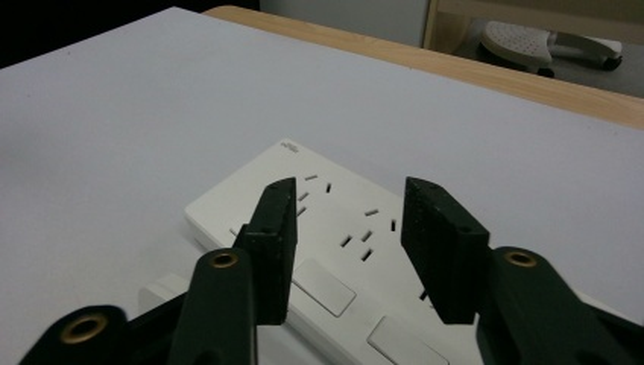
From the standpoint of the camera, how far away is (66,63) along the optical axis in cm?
39.2

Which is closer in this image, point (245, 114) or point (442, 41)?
point (245, 114)

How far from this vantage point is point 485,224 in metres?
0.200

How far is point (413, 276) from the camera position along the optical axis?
0.151 m

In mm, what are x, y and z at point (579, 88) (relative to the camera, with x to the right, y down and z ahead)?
(267, -96, 338)

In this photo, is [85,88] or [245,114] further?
[85,88]

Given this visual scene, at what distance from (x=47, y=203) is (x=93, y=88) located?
0.554 feet

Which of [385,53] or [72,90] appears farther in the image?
[385,53]

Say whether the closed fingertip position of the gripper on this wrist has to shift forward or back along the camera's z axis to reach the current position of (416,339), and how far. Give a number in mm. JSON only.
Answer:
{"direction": "forward", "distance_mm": 19}

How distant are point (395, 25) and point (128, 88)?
123.0 centimetres

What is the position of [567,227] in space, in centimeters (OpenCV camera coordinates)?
(14.7, 2.7, 19.6)

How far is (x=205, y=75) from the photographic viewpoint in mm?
353

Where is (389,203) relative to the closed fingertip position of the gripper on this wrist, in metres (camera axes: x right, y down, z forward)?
(0.029, 0.005, 0.070)

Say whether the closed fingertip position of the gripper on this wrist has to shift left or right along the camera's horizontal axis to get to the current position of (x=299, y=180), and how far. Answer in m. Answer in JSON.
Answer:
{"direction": "left", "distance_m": 0.022}

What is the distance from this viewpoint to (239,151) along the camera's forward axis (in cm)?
26.0

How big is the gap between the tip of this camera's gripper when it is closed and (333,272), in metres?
0.055

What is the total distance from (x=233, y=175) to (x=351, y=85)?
0.171m

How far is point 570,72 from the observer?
4.849 feet

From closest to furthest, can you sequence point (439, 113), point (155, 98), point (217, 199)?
1. point (217, 199)
2. point (439, 113)
3. point (155, 98)

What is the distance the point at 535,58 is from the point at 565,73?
170 millimetres

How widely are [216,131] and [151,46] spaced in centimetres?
22.8

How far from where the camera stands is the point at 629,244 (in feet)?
0.612

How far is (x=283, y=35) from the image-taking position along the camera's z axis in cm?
41.9

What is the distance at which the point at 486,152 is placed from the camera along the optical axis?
24.6cm

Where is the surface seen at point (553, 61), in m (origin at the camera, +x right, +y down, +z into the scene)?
(1.111, -0.576, 1.567)

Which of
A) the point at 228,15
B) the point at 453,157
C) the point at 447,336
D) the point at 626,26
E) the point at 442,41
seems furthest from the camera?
the point at 442,41

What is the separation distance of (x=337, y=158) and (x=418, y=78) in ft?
0.467
